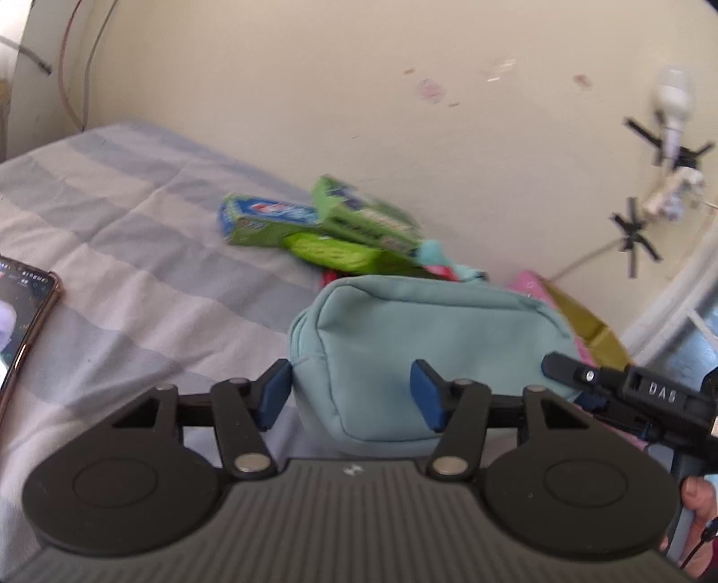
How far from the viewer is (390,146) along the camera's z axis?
0.44 m

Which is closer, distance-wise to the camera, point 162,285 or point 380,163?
point 162,285

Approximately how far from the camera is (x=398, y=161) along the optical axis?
0.45 metres

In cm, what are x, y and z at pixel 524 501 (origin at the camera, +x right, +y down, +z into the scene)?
(3.2, 3.8, 4.6)

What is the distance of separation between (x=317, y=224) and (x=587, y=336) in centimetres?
60.9

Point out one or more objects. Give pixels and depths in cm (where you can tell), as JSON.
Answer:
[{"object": "striped bed sheet", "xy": [112, 215], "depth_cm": 23.1}, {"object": "wall", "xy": [359, 90], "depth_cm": 39.0}, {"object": "phone", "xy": [22, 314]}, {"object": "blue-and-green toothpaste box", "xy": [269, 220], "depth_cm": 29.0}, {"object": "light teal zip pouch", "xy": [426, 340]}]

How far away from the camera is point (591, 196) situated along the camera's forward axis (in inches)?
17.90

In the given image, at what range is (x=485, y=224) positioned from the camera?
498 millimetres

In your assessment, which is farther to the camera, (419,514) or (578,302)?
(578,302)

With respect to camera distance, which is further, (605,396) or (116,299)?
(116,299)

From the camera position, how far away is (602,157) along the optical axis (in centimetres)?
41.2

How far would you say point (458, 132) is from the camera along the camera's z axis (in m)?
0.42

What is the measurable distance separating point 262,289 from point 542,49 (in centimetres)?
49.4

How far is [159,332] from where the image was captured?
0.18 meters

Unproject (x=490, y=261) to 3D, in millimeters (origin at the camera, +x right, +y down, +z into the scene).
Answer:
(237, -50, 537)

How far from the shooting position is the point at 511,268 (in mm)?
543

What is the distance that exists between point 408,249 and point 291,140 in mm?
237

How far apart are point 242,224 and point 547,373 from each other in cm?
25.6
